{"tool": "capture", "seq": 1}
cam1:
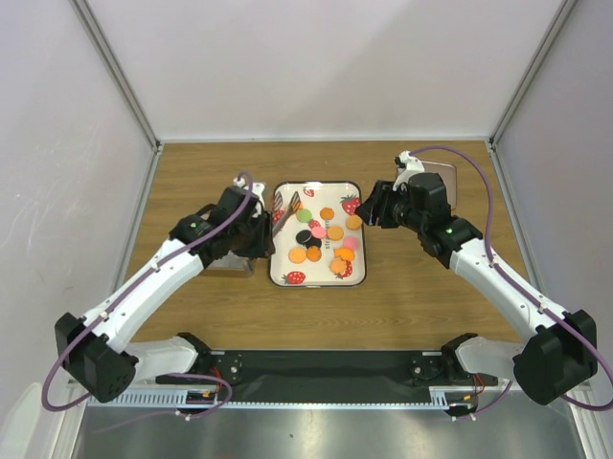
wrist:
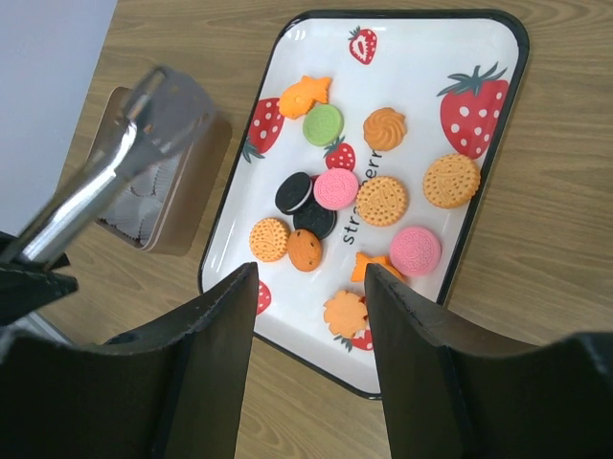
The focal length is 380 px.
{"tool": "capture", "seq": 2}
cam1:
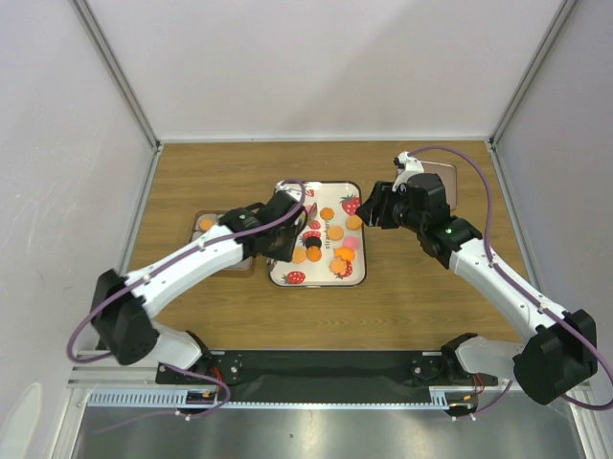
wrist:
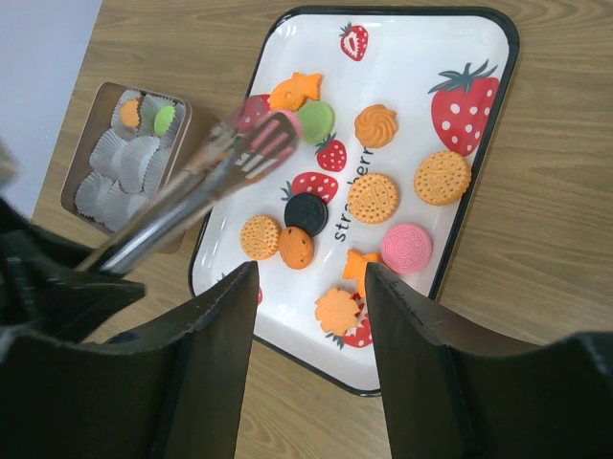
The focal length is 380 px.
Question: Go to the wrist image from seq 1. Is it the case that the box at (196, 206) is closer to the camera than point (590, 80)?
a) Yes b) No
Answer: b

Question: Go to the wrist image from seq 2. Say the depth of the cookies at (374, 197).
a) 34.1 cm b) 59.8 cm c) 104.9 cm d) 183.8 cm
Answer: a

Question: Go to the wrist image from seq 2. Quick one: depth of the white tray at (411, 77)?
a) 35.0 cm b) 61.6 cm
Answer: a

